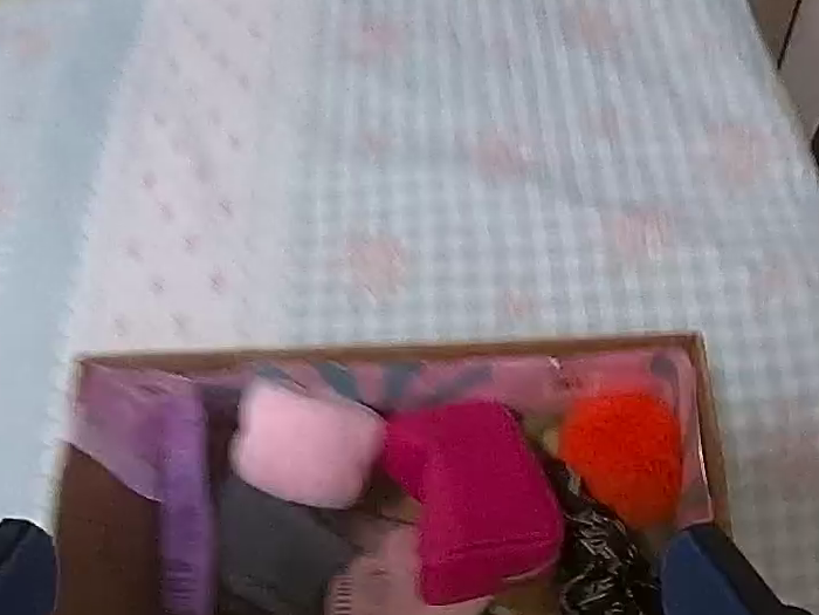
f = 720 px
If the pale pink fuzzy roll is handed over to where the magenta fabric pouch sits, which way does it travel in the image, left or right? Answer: right
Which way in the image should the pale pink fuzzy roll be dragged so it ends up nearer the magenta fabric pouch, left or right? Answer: right
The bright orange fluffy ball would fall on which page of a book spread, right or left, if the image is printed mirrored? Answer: left
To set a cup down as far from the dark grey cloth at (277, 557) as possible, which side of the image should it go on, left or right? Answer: right
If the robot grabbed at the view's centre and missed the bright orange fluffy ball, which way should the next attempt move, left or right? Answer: right
